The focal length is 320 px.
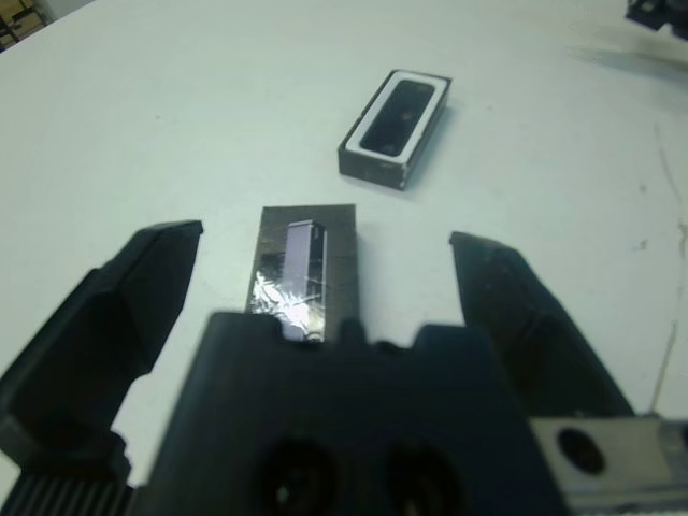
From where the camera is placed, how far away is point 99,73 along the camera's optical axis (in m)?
0.350

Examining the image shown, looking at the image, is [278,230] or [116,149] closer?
[278,230]

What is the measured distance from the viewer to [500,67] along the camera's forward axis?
28.3 cm

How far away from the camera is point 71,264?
20.6 cm

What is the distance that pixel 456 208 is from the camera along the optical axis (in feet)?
0.659

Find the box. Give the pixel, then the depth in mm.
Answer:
(395, 119), 222 mm

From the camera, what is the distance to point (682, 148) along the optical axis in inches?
8.28

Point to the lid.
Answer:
(305, 268)

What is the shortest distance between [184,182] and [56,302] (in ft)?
0.368

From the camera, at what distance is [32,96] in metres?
0.338

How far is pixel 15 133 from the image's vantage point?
30.1 centimetres

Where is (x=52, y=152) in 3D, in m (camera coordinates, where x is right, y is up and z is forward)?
(-0.242, 0.095, 0.277)

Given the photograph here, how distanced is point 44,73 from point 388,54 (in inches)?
15.83

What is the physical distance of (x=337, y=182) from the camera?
0.729ft

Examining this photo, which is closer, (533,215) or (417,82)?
(533,215)

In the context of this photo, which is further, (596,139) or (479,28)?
(479,28)

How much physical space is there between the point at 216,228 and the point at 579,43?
374mm

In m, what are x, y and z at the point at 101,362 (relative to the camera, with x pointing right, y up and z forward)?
(-0.047, -0.022, 0.067)

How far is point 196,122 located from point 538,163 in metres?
0.273
